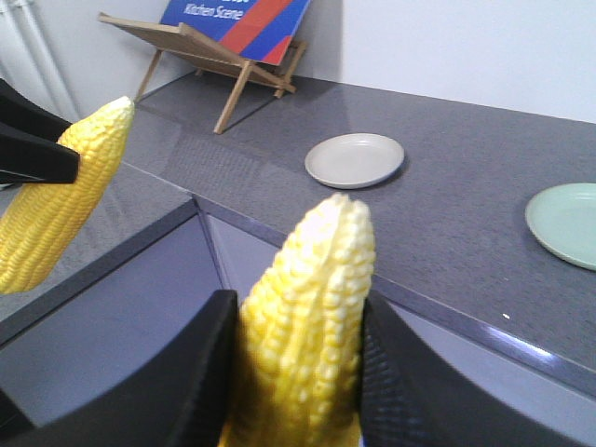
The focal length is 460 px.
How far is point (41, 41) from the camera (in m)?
1.217
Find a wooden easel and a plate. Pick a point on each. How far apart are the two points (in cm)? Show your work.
Wooden easel: pixel (181, 41), depth ≈ 113.9 cm
Plate: pixel (352, 160), depth ≈ 94.6 cm
Gap across the image ≈ 50.9 cm
Depth gap = 113.9 − 94.6 = 19.3 cm
Total distance = √(gap across the image² + depth gap²) = √(50.9² + 19.3²) = 54.4 cm
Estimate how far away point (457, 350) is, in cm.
68.2
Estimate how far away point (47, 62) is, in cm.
125.4
